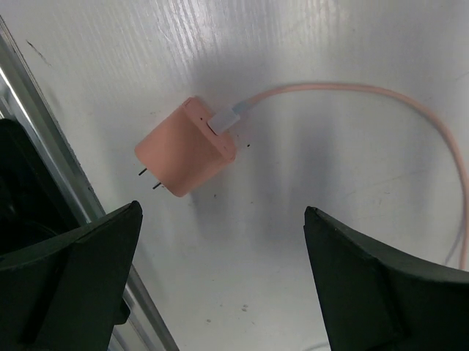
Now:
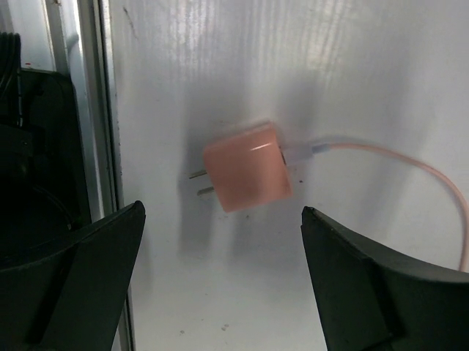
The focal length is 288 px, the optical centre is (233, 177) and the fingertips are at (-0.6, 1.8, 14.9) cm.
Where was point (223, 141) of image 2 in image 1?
[147, 134]
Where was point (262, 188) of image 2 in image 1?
[196, 164]
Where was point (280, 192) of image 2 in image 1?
[218, 162]
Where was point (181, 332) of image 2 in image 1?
[207, 321]
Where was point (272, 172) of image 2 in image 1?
[201, 146]
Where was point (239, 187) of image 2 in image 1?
[177, 171]
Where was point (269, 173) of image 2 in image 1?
[197, 148]
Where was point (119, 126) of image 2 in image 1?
[71, 147]
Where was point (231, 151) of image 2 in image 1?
[156, 139]
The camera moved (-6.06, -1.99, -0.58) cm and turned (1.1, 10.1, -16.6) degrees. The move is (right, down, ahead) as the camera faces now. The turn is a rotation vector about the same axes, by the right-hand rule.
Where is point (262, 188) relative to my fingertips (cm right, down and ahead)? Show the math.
Match in image 1: (196, 164)
Lens distortion: small
Without the rotation = (196, 164) rotated by (-1.1, -10.1, 16.6) degrees = (148, 151)
Shift in x = 148 − 262 = -114 px
Pixels from centre = 148 − 233 = -85 px
Depth = (focal length × move right − pixels from centre × move ahead) ÷ shift = (288 × (-6.06) − (-85) × (-0.58)) ÷ (-114) = (-1745.28 − 49.3) ÷ (-114) = -1794.58 ÷ (-114) = 15.7 cm
Right of the camera = (x − centre x) × depth ÷ focal length = (262 − 233) × 15.7 ÷ 288 = 1.6 cm
Down from the camera = (y − centre y) × depth ÷ focal length = (188 − 177) × 15.7 ÷ 288 = 0.6 cm
Offset = (right, down, depth) − fingertips = (1.6, 0.6, 15.7) − (-0.6, 1.8, 14.9) = (2.2, -1.2, 0.8) cm
Between the fingers? maybe
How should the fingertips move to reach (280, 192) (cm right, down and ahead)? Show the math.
Match in image 1: (218, 162)
Lens distortion: small
Without the rotation = (218, 162) rotated by (-1.1, -10.1, 16.6) degrees = (171, 156)
Shift in x = 171 − 280 = -109 px
Pixels from centre = 171 − 233 = -62 px
Depth = (focal length × move right − pixels from centre × move ahead) ÷ shift = (288 × (-6.06) − (-62) × (-0.58)) ÷ (-109) = (-1745.28 − 35.96) ÷ (-109) = -1781.24 ÷ (-109) = 16.3 cm
Right of the camera = (x − centre x) × depth ÷ focal length = (280 − 233) × 16.3 ÷ 288 = 2.7 cm
Down from the camera = (y − centre y) × depth ÷ focal length = (192 − 177) × 16.3 ÷ 288 = 0.8 cm
Offset = (right, down, depth) − fingertips = (2.7, 0.8, 16.3) − (-0.6, 1.8, 14.9) = (3.3, -1.0, 1.4) cm
Between the fingers? no
